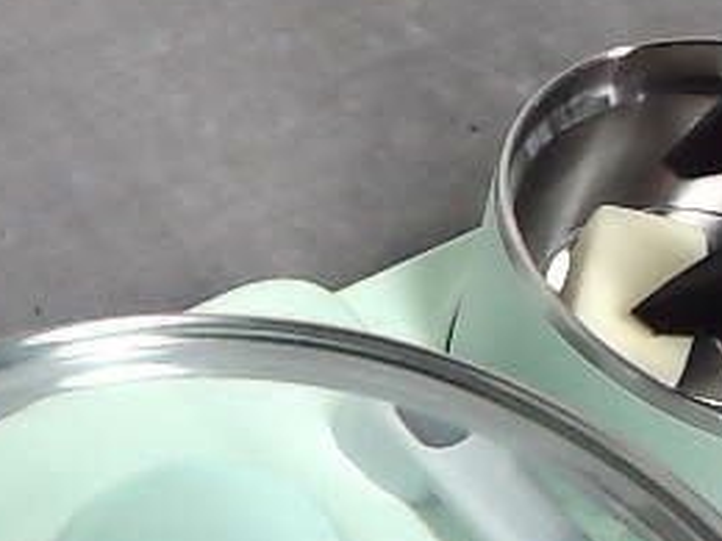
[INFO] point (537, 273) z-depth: 35 cm
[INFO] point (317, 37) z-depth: 63 cm
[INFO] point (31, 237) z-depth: 52 cm
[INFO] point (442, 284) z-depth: 46 cm
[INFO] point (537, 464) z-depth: 19 cm
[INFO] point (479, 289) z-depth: 39 cm
